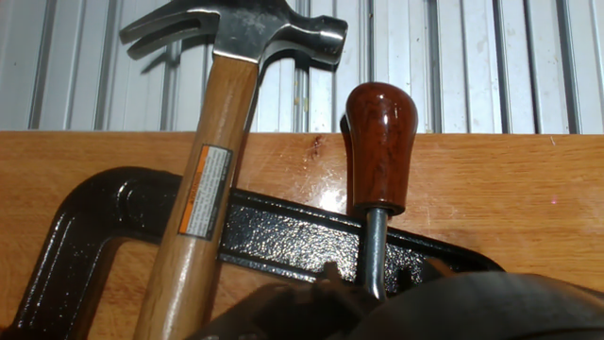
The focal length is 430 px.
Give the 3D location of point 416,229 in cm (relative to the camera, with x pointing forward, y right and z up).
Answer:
(27.3, 6.9, -3.7)

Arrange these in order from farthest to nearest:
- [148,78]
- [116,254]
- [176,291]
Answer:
1. [148,78]
2. [116,254]
3. [176,291]

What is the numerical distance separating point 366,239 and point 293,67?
13.3 cm

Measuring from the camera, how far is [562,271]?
0.27 meters

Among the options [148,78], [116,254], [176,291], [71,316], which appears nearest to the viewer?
[176,291]

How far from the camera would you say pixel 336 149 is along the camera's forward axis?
285 millimetres

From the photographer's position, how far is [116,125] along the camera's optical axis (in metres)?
0.29

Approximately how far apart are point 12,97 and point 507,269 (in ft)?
1.15

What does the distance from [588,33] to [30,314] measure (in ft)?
1.32

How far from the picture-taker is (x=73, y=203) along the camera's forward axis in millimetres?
260

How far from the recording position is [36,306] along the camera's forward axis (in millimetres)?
243

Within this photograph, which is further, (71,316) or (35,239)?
(35,239)

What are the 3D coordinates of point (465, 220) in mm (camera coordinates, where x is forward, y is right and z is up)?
(274, 101, -31)

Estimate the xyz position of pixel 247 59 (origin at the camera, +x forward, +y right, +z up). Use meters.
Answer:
(0.263, -0.037, 0.069)

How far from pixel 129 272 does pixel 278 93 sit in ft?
0.50

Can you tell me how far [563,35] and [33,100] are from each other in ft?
1.23

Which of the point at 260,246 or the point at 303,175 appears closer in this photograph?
the point at 260,246

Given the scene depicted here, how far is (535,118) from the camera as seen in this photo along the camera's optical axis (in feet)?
0.95

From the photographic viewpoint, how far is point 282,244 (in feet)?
0.85

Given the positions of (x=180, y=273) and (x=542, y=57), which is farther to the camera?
(x=542, y=57)

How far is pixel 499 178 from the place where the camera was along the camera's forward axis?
0.917 feet

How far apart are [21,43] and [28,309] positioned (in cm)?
18.6

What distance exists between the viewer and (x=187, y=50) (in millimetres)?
303
